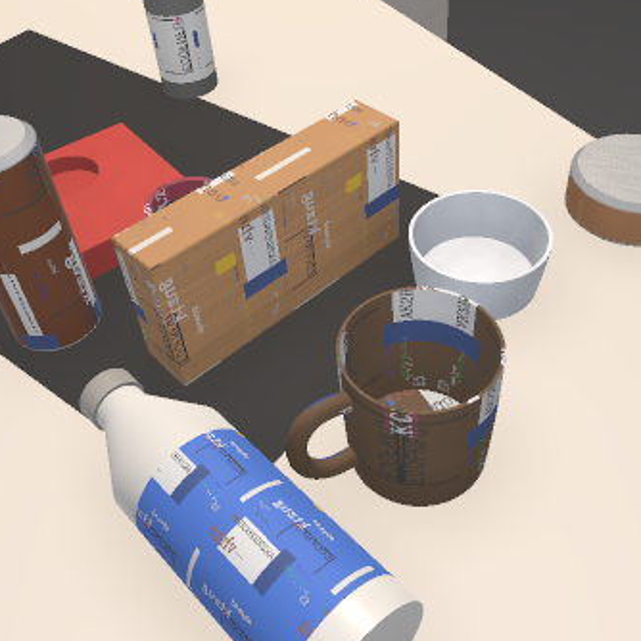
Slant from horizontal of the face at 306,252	90 deg
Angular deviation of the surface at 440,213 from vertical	7 deg
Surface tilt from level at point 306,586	6 deg
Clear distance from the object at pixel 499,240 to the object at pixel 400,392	52 millimetres
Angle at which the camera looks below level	46 deg
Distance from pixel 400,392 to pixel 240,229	124 millimetres
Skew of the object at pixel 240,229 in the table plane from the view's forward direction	51 deg
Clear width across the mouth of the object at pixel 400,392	73 millimetres
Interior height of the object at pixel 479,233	34 millimetres
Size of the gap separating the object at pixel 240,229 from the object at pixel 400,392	82 millimetres
